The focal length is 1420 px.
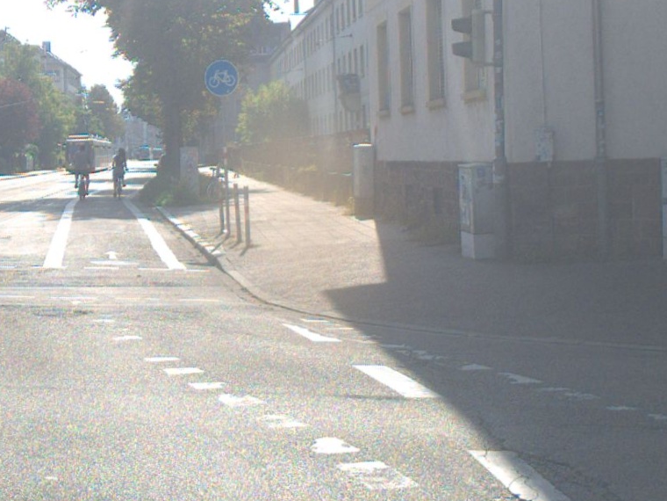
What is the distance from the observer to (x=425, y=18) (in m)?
22.1

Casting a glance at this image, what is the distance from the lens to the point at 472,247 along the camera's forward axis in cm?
1761

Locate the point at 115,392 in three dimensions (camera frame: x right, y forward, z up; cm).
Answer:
(-136, 882, -85)

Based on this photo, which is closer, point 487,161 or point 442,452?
point 442,452

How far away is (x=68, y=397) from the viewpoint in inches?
337

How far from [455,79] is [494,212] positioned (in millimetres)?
3435

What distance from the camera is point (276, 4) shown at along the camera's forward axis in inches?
2211

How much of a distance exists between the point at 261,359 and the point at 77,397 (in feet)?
6.61

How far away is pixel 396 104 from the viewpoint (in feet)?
83.5

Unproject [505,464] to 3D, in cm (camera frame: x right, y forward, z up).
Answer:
(81, 704, -97)

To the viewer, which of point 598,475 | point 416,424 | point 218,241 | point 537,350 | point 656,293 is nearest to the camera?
point 598,475

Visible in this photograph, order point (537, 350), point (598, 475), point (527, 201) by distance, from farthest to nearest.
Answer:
1. point (527, 201)
2. point (537, 350)
3. point (598, 475)

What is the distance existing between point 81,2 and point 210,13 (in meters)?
15.2

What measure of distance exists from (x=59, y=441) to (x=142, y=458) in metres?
0.57

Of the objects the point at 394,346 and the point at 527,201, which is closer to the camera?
the point at 394,346

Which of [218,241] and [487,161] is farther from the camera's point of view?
[218,241]

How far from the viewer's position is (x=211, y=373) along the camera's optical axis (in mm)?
9541

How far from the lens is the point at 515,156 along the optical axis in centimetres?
1684

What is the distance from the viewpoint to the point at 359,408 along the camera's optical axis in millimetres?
8234

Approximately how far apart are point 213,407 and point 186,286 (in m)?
8.34

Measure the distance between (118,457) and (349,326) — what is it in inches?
226

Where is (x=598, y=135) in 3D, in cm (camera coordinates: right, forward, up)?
(297, 1650, 125)

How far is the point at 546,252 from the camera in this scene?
1650cm
